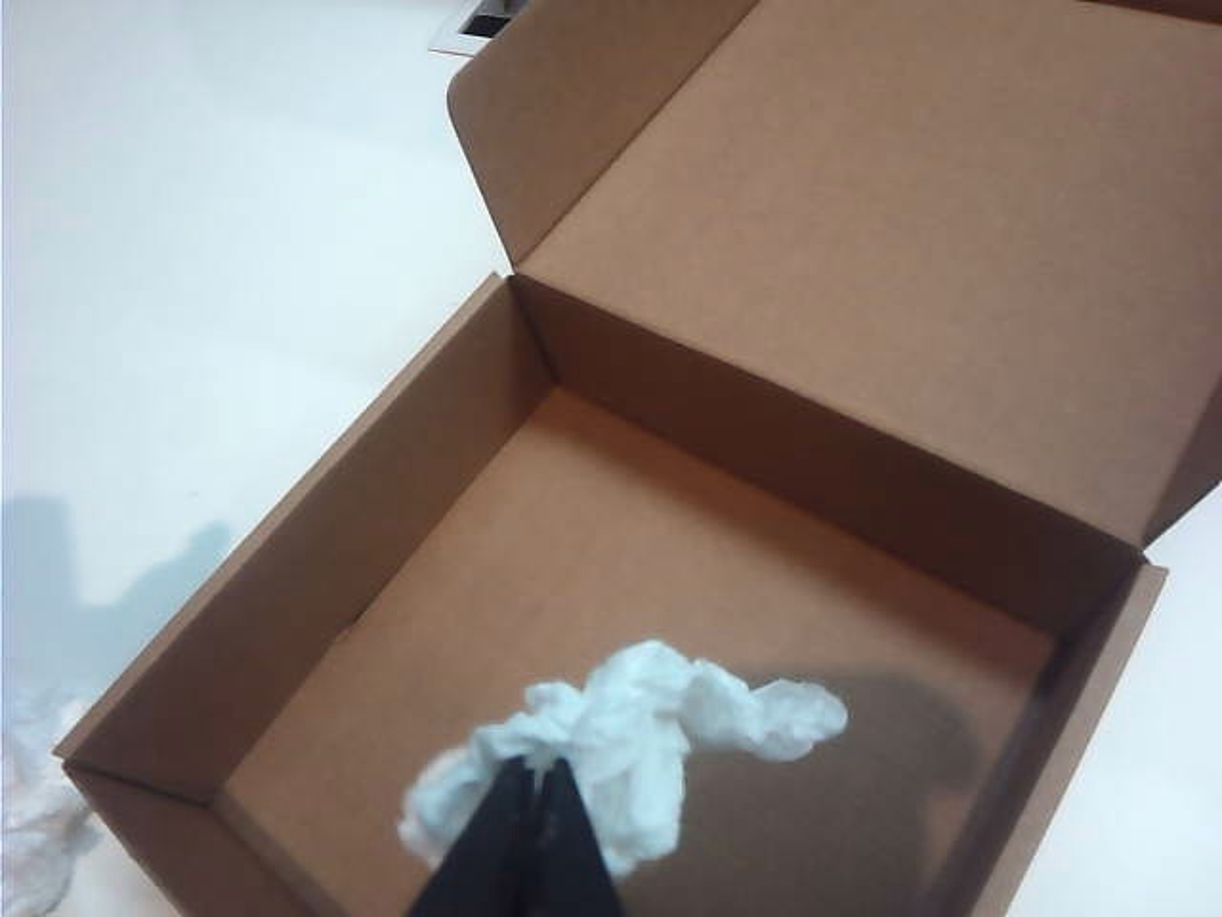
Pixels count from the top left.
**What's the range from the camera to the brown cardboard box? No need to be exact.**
23cm

